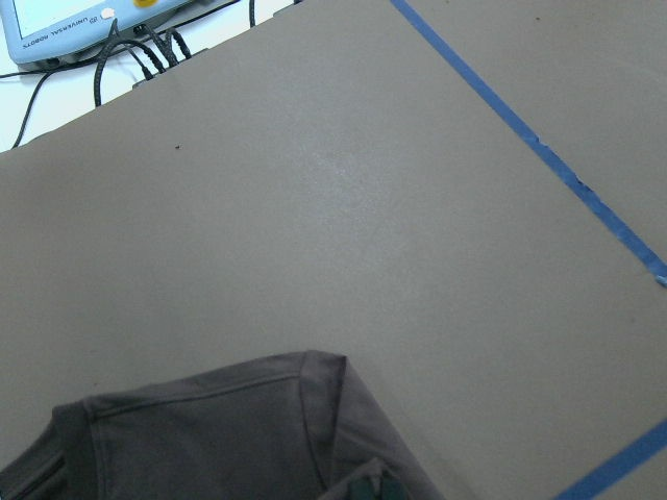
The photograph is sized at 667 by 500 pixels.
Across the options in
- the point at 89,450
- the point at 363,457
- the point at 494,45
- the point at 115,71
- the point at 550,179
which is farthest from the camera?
the point at 115,71

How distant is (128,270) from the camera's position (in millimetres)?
328

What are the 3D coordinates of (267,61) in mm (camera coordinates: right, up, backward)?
(-55, 153, -394)

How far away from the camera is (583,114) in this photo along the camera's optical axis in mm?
335

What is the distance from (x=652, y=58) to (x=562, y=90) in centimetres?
7.1

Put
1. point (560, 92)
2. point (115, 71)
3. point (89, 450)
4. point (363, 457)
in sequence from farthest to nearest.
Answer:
point (115, 71) > point (560, 92) > point (89, 450) > point (363, 457)

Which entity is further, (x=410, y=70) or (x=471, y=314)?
(x=410, y=70)

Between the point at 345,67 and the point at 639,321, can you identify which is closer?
the point at 639,321

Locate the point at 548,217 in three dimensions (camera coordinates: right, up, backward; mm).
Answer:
(136, 20, -306)

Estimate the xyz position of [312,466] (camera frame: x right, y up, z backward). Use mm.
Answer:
(-12, -118, -261)

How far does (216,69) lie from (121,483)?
0.31 meters

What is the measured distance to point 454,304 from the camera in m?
0.29

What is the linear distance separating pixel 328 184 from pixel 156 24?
0.38 m

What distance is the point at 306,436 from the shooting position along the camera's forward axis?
0.878 ft

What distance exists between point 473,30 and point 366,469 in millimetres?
329

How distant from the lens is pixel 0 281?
337mm

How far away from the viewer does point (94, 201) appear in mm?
356

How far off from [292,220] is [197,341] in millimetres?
100

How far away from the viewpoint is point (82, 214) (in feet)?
1.16

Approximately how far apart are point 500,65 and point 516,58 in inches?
0.51

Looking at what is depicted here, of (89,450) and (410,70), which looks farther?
(410,70)

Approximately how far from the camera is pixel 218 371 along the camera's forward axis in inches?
11.45

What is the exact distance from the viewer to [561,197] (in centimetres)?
31.0
